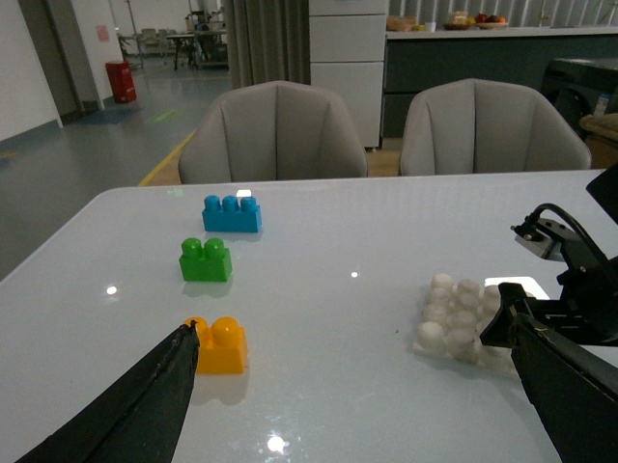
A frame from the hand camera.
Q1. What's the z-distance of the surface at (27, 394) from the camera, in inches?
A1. 15.5 in

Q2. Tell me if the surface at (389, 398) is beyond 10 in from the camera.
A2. Yes

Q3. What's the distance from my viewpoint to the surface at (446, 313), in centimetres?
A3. 44.9 cm

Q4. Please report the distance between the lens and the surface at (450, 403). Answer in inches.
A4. 14.5 in

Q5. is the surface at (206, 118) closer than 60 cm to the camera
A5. No

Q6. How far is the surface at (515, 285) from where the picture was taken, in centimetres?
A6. 36.5 cm

